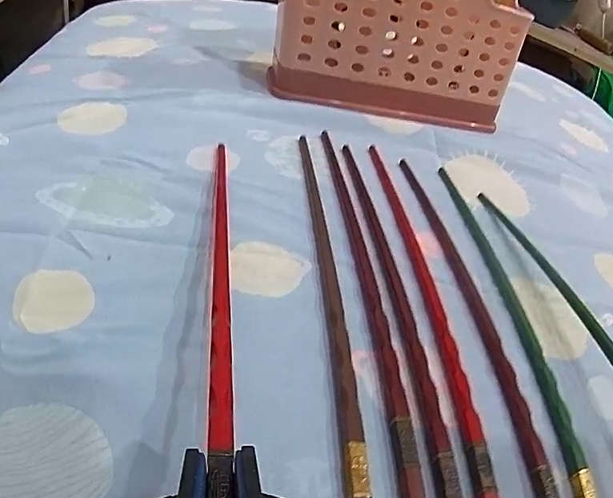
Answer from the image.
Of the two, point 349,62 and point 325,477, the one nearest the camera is point 325,477.
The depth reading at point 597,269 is eleven inches.
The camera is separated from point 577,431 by seven inches.
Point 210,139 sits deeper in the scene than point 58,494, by six inches.
